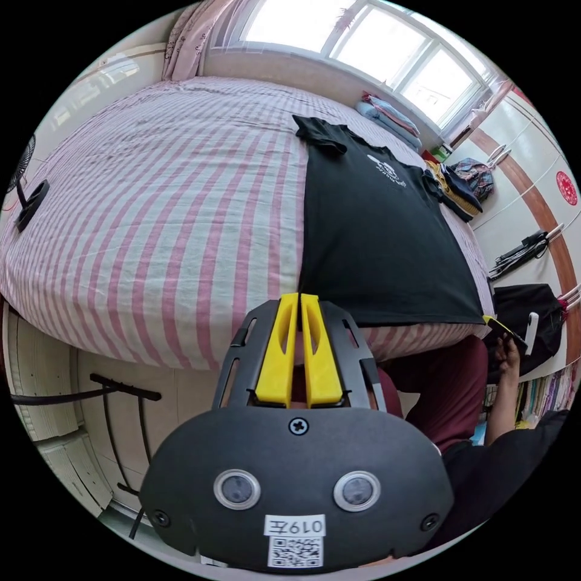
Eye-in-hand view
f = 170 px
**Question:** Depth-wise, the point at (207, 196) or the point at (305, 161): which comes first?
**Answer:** The point at (207, 196).

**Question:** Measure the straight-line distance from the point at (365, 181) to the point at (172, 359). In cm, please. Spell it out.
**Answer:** Forty-nine centimetres.

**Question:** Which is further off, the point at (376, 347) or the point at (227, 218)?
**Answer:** The point at (376, 347).

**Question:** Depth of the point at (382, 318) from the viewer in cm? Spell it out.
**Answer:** Twenty-one centimetres.

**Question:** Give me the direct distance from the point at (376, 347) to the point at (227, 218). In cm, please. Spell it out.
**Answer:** Twenty-eight centimetres.

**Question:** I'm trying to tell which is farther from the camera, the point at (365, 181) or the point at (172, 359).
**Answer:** The point at (365, 181).

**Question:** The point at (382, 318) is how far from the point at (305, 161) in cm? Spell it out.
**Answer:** Thirty-four centimetres.

